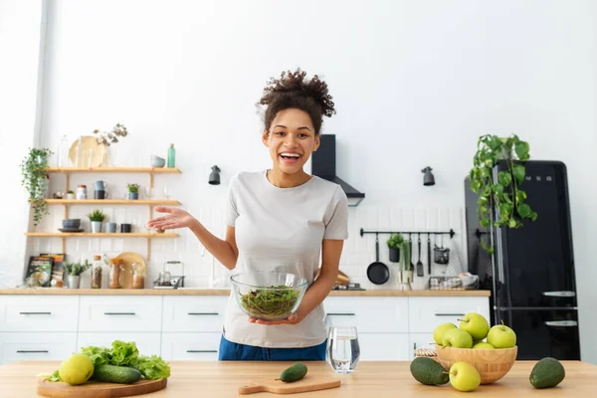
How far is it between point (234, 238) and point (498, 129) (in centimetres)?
325

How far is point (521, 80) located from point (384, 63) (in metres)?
1.17

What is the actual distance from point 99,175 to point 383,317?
250cm

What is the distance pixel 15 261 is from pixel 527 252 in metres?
3.74

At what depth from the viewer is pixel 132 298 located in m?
3.64

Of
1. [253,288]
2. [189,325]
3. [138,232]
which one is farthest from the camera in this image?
[138,232]

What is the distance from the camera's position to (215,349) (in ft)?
11.8

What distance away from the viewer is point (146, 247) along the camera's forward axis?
4352 mm

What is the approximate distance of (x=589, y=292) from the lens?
4.39 meters

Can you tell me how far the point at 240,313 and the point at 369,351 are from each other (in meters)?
1.99

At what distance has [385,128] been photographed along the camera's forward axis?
4.54 meters

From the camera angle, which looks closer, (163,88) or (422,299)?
(422,299)

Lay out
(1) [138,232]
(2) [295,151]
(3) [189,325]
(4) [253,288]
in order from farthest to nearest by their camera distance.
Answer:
(1) [138,232] > (3) [189,325] > (2) [295,151] > (4) [253,288]

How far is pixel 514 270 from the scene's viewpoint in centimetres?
365

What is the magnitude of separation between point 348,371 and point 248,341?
0.48 m

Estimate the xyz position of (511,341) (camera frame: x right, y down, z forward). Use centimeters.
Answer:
(50, 33, 127)

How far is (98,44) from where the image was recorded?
466 cm

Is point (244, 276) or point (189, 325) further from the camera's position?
point (189, 325)

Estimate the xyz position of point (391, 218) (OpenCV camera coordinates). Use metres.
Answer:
(0.75, 0.16, 4.41)

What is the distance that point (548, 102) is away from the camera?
15.1ft

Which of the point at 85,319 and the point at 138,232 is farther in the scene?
the point at 138,232

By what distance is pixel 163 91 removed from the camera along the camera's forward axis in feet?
15.0

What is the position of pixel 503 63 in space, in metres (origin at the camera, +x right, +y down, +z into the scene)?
(1.75, -1.16, 4.67)
